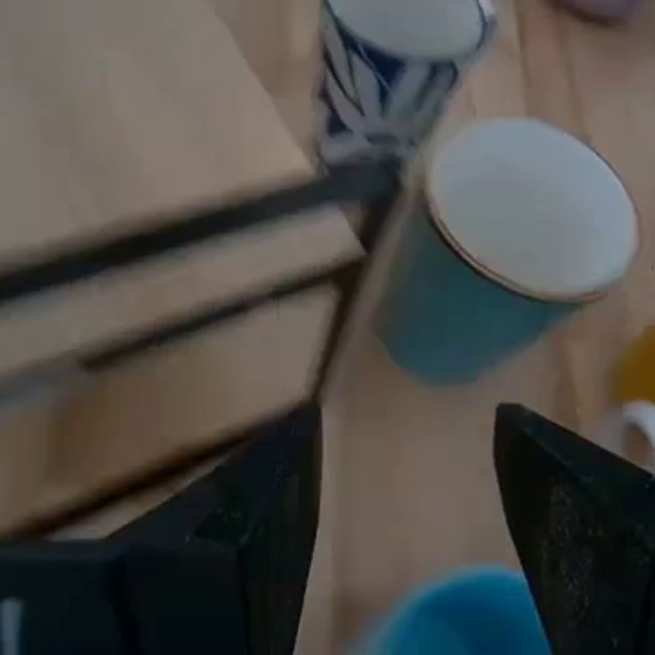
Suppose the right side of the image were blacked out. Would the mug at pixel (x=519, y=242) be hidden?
yes
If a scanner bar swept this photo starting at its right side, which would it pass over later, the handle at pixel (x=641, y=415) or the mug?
the mug
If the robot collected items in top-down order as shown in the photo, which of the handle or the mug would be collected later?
the handle
